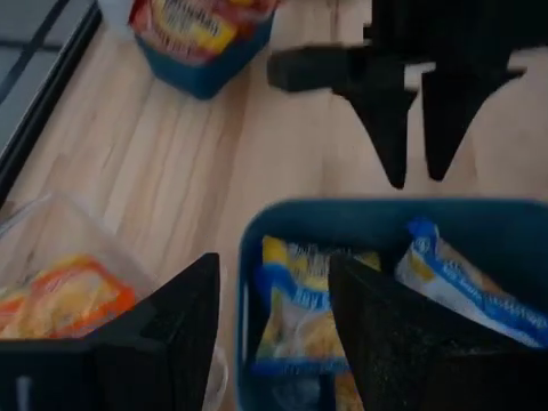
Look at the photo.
What's the distance to the surface at (120,59) from the camera position? Use inches. -> 22.5 inches
Let me check the distance from the surface at (461,284) to the surface at (384,243). Use inches. -> 3.0 inches
What's the depth of the surface at (384,243) in this frame? Use inches. -> 14.1 inches
Camera distance of the surface at (16,27)? Use inches. -> 84.2 inches
how far the surface at (120,59) from the surface at (379,182)
Use inches. -> 17.2 inches
whats closer to the camera the surface at (61,96) or the surface at (82,277) -> The surface at (82,277)
How far is it from the surface at (82,277) over to the surface at (16,27)? Use inches. -> 100.7 inches
What's the depth of the surface at (461,284) in this frame? Use inches. -> 11.8 inches
